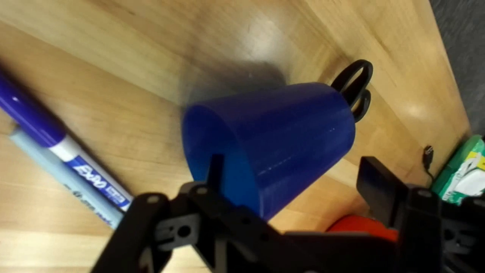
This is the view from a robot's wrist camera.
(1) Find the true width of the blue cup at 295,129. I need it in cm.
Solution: 7.0 cm
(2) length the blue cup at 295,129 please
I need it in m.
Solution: 0.114 m
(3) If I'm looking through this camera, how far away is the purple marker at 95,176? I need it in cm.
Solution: 15.8 cm
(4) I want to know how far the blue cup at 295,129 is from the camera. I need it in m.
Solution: 0.153 m
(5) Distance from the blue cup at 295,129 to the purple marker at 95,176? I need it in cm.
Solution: 11.6 cm
